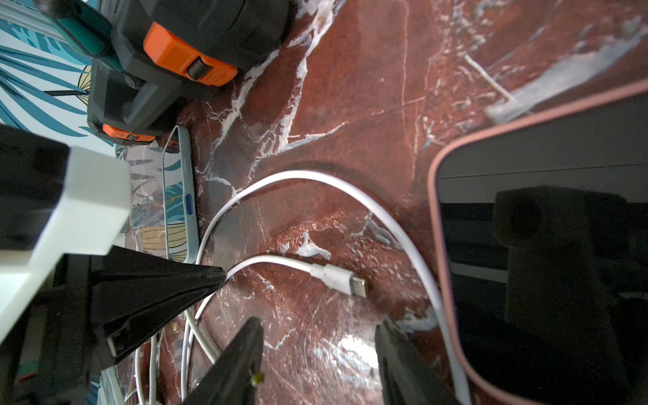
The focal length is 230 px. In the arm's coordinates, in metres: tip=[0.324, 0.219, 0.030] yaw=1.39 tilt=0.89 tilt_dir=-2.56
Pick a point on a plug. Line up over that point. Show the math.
Plug: pixel (346, 278)
Spot straight below the gripper: (348, 315)
Gap right in the picture ≈ 0.002 m
Gap up in the picture ≈ 0.017 m
Picture right, in the arm's axes = (cos(yaw), sin(yaw)) = (cos(1.39), sin(1.39)) = (0.180, 0.984)
Picture up, in the arm's axes = (-sin(yaw), cos(yaw)) = (-0.984, 0.180)
Move = gap right × picture right + gap up × picture up = 0.002 × (0.180, 0.984) + 0.017 × (-0.984, 0.180) = (-0.016, 0.005) m
Target = tip + move = (0.324, 0.219) + (-0.016, 0.005) = (0.308, 0.224) m
Distance to move = √((-0.016)² + 0.005²) = 0.017 m
Already lined up (within 0.02 m)? 0.017 < 0.02, so yes
